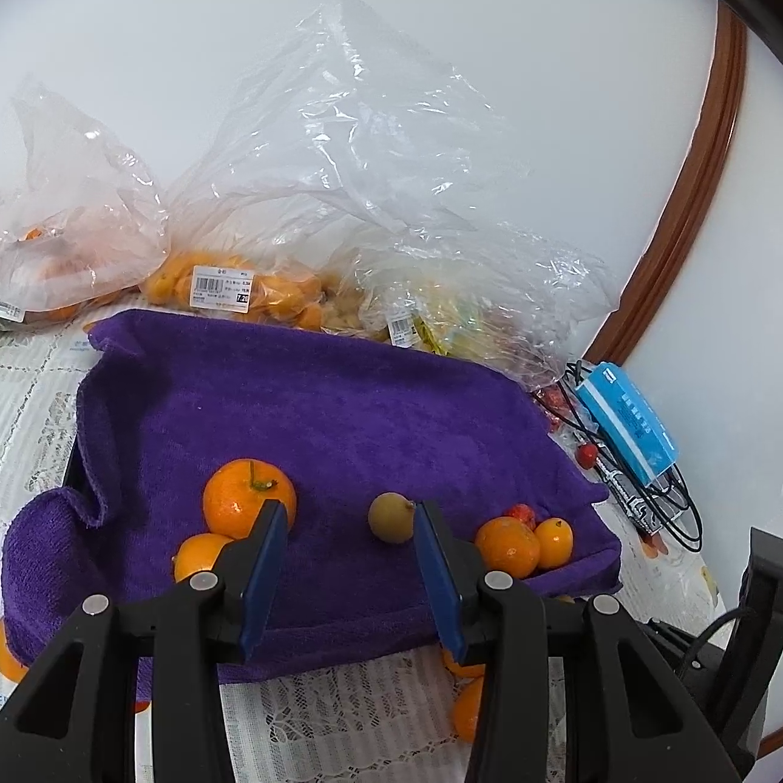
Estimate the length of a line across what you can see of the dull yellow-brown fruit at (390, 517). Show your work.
Physical size ≈ 2.8 cm
Edge pixels: (389, 543), (392, 492)
Size in the image = √((392 − 389)² + (543 − 492)²) = 51 px
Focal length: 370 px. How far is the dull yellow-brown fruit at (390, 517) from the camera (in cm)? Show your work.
Depth = focal length × physical size / size in the image = 370 × 2.8 / 51 = 20.3 cm
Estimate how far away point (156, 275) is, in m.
0.283
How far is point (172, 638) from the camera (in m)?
0.057
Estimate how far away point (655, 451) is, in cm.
32.2
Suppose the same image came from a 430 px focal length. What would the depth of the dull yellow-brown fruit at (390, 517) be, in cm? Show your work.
Depth = focal length × physical size / size in the image = 430 × 2.8 / 51 = 23.6 cm
